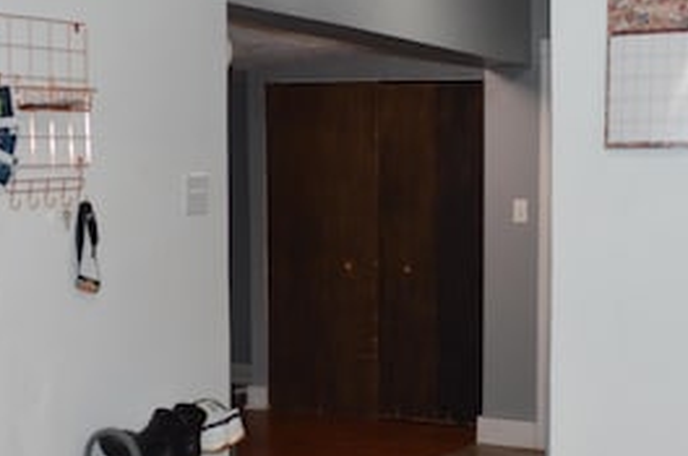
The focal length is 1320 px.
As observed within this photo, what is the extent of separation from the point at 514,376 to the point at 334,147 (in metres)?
1.82

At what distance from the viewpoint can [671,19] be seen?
3.65 metres

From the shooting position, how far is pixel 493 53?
6.70m

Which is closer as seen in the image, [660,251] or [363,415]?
[660,251]

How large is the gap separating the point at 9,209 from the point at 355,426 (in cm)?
442

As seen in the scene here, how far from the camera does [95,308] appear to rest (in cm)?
377

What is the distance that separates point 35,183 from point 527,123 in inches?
155

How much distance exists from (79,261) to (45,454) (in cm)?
54

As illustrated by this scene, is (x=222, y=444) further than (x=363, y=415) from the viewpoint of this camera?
No

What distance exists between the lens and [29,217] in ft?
11.5

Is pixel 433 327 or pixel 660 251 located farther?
pixel 433 327

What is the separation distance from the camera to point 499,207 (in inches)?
277

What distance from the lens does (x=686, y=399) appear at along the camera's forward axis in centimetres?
367

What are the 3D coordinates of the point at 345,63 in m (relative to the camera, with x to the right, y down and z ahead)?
(0.01, -0.96, 7.84)

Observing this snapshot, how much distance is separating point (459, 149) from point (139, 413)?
3.93 meters

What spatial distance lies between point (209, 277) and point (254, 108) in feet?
13.2

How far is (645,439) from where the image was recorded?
373cm

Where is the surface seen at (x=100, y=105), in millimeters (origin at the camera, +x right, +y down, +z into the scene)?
(-690, -346, 3780)

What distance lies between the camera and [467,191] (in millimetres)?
7504

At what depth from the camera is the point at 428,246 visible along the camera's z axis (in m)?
7.62

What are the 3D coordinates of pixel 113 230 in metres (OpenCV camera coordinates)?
(-0.67, 0.01, 3.84)
